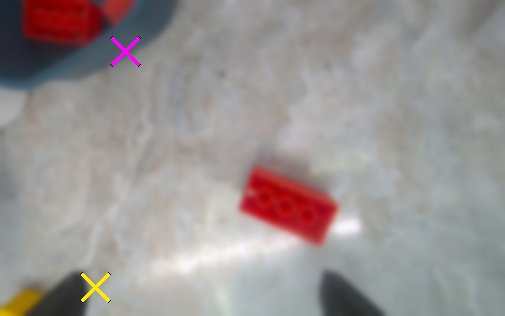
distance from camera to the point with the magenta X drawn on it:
17.4 cm
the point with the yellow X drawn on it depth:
24.7 cm
